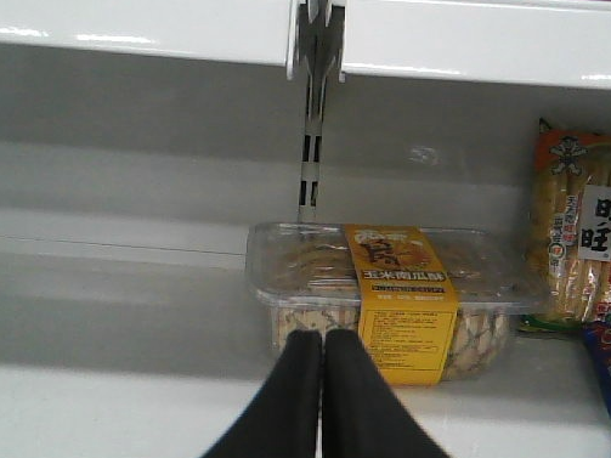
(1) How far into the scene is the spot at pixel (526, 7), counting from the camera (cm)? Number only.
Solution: 21.9
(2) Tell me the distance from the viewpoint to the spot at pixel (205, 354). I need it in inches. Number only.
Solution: 20.5
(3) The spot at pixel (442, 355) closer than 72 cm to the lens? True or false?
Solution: true
